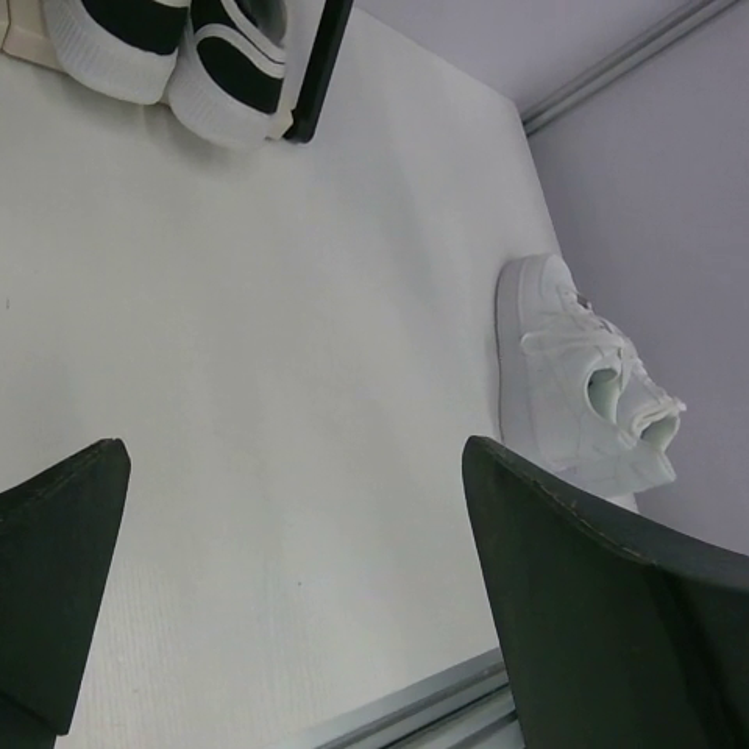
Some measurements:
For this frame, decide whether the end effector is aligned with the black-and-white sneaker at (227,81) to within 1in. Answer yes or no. no
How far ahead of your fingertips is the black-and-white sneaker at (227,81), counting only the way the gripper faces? 12.6in
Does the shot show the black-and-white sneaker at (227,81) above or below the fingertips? above
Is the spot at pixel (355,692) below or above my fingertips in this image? below
